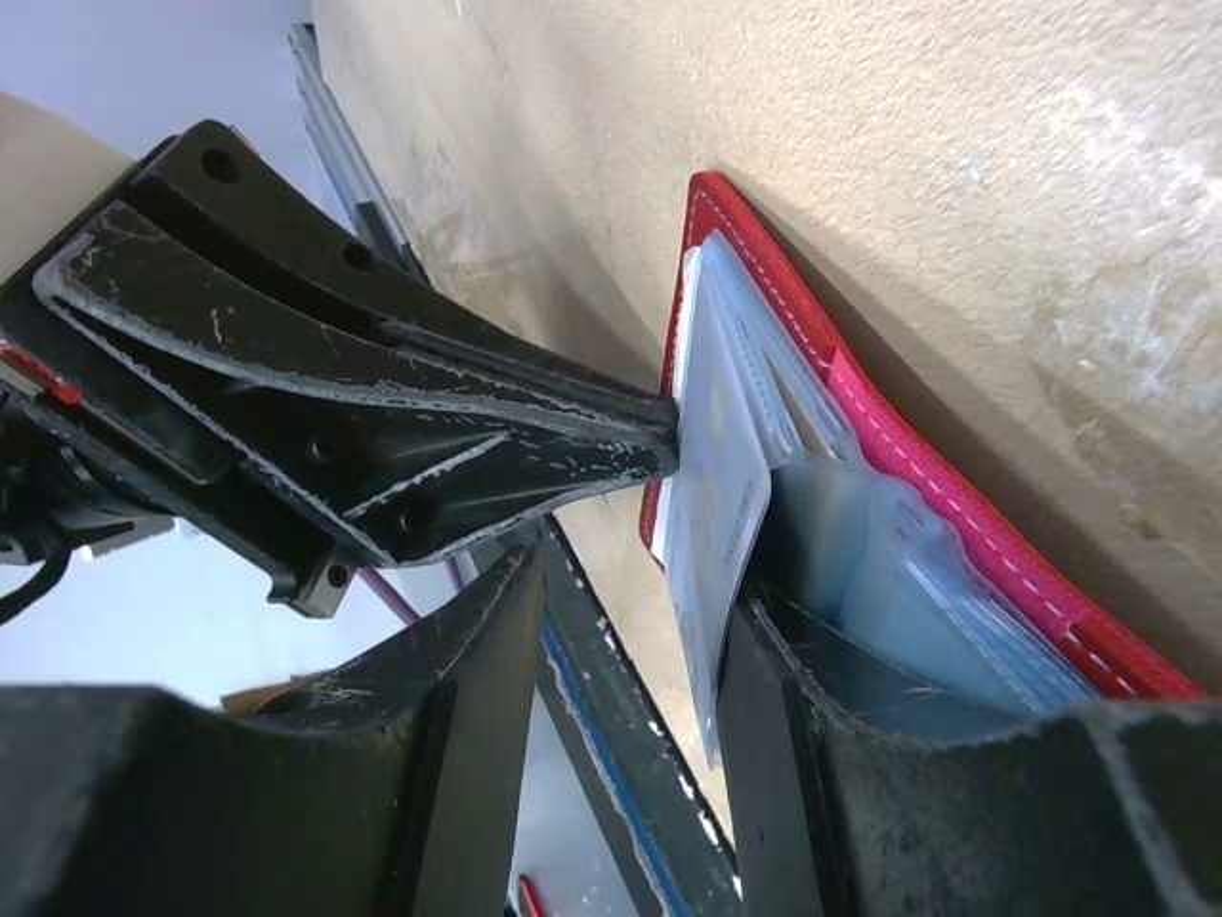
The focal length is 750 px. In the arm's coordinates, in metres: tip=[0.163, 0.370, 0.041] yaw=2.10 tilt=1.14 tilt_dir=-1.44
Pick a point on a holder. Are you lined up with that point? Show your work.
Holder: pixel (917, 478)
Spot straight below the gripper: (692, 539)
Gap right in the picture ≈ 0.048 m
Gap up in the picture ≈ 0.038 m
Picture right, in the arm's axes = (cos(yaw), sin(yaw)) = (cos(2.10), sin(2.10)) = (-0.505, 0.863)
Picture up, in the arm's axes = (-sin(yaw), cos(yaw)) = (-0.863, -0.505)
Move = gap right * picture right + gap up * picture up = 0.048 * (-0.505, 0.863) + 0.038 * (-0.863, -0.505) = (-0.057, 0.022) m
Goal = tip + move = (0.163, 0.370) + (-0.057, 0.022) = (0.106, 0.392) m
Length of the move = sqrt((-0.057)^2 + 0.022^2) = 0.061 m
Lined up (within 0.02 m)? 0.061 >= 0.02, so no
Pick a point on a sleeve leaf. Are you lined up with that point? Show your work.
Sleeve leaf: pixel (718, 495)
Spot straight below the gripper: (692, 539)
Gap right in the picture ≈ 0.012 m
Gap up in the picture ≈ 0.017 m
Picture right, in the arm's axes = (cos(yaw), sin(yaw)) = (cos(2.10), sin(2.10)) = (-0.505, 0.863)
Picture up, in the arm's axes = (-sin(yaw), cos(yaw)) = (-0.863, -0.505)
Move = gap right * picture right + gap up * picture up = 0.012 * (-0.505, 0.863) + 0.017 * (-0.863, -0.505) = (-0.021, 0.002) m
Goal = tip + move = (0.163, 0.370) + (-0.021, 0.002) = (0.142, 0.372) m
Length of the move = sqrt((-0.021)^2 + 0.002^2) = 0.021 m
Lined up (within 0.02 m)? 0.021 >= 0.02, so no
